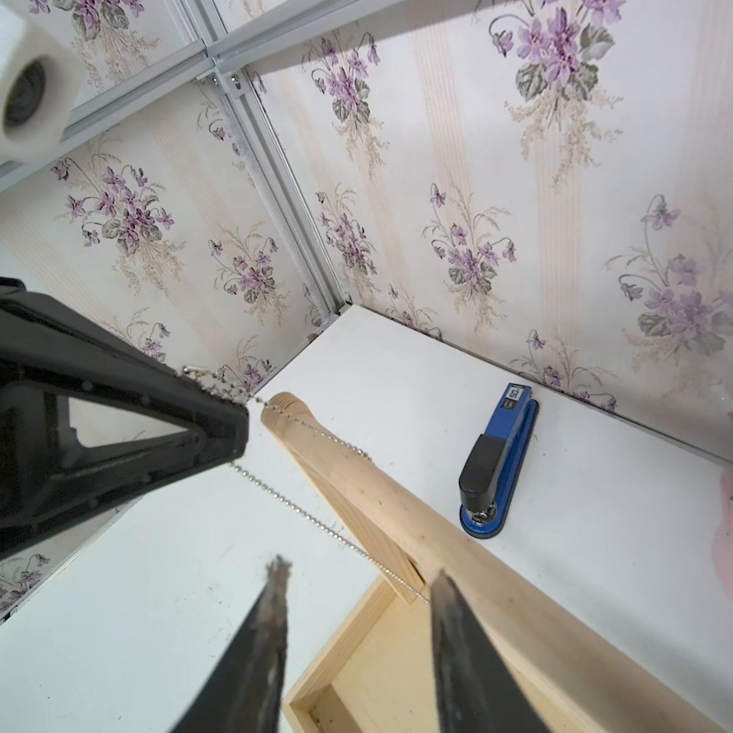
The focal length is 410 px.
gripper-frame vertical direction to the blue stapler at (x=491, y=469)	down
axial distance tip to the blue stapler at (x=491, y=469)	22.6 cm
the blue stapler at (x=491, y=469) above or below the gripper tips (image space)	above
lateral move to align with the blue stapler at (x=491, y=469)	right by 12.2 cm
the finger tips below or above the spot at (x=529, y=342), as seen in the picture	below
